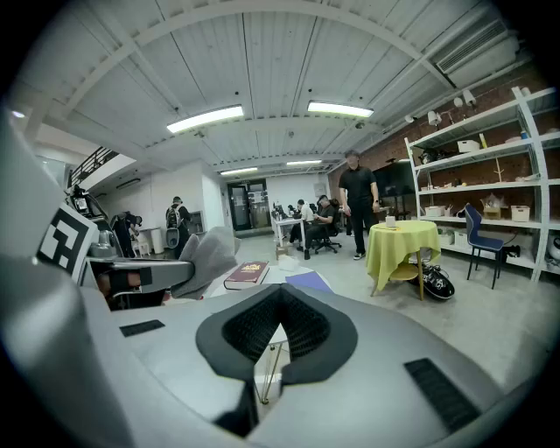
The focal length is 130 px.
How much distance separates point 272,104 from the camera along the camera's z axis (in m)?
1.938

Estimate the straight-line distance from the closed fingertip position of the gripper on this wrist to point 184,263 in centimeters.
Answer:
12.7

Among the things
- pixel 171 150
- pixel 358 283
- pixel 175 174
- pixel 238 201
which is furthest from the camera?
pixel 238 201

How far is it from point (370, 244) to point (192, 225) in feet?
12.688

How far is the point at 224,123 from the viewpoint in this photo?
2214 millimetres

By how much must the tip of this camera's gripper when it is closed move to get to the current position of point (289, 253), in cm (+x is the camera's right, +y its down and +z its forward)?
(16.1, 70.0, 273.3)

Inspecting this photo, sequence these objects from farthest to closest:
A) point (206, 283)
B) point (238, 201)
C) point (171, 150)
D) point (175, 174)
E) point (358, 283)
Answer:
point (238, 201) → point (175, 174) → point (171, 150) → point (358, 283) → point (206, 283)

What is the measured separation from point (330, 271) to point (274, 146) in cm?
350.2

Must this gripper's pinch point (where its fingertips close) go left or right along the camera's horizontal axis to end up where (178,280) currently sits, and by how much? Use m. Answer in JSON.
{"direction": "left", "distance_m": 0.122}

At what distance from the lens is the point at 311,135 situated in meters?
3.147

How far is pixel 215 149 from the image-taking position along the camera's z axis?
3.078 meters

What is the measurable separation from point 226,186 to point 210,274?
5.480m

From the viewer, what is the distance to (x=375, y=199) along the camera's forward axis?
151.9cm

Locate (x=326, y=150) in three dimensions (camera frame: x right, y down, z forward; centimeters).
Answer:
(151.7, -231.3, 410.0)

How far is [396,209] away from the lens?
94.52 inches

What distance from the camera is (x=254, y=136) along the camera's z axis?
9.531ft

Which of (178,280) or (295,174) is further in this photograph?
(295,174)

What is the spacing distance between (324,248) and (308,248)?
46.6cm

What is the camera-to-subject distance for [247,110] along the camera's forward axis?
6.497ft

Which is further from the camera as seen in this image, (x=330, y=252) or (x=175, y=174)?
(x=175, y=174)

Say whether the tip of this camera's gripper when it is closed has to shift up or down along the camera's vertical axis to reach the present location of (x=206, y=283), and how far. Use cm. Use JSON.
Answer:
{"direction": "down", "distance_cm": 3.7}

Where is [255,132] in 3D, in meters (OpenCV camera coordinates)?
(-0.630, -2.009, 2.736)

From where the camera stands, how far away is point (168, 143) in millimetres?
2126

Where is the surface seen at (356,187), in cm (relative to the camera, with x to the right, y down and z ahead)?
(107.2, -45.1, 174.1)

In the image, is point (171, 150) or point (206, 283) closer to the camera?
point (206, 283)

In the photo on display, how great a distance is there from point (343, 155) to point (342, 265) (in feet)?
13.948

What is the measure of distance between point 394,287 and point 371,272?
50.8 centimetres
